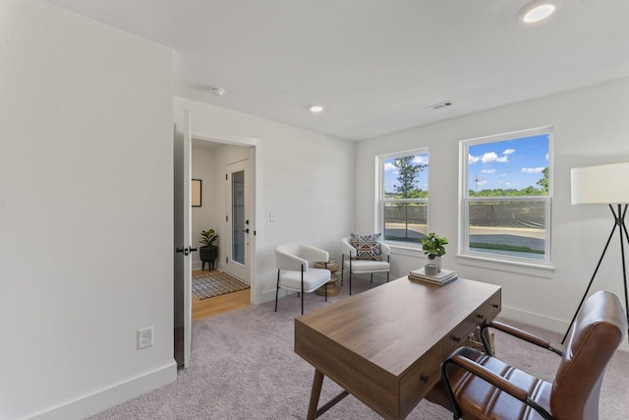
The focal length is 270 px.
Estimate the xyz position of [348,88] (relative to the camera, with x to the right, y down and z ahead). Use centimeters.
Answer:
(32, -115, 253)

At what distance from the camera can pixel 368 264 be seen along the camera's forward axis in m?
3.72

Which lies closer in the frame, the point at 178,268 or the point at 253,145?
the point at 178,268

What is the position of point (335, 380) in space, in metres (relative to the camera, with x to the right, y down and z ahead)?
(0.09, 0.73, 1.16)

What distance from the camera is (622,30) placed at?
169 centimetres

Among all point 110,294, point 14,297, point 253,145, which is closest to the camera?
point 14,297

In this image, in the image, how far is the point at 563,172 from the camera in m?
2.62

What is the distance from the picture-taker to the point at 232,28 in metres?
1.69

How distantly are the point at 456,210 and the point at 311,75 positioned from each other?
2.45 meters

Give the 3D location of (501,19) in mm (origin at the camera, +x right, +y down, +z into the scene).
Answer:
(1106, -1126, 1587)

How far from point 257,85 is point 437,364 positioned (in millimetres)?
2482

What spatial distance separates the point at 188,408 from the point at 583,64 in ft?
12.3

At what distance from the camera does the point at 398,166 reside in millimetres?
4203

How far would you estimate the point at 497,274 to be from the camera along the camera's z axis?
121 inches

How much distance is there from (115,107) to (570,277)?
408 centimetres

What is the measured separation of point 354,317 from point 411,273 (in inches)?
36.7

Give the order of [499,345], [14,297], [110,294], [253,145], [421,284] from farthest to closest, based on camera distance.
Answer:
[253,145] > [499,345] > [421,284] > [110,294] > [14,297]

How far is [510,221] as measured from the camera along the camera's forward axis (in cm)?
309

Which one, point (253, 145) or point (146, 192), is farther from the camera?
point (253, 145)

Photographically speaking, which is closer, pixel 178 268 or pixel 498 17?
pixel 498 17

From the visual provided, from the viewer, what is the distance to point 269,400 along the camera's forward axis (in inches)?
69.2

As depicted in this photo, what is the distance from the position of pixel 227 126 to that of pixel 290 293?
2334 millimetres

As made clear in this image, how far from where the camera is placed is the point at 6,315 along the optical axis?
54.9 inches
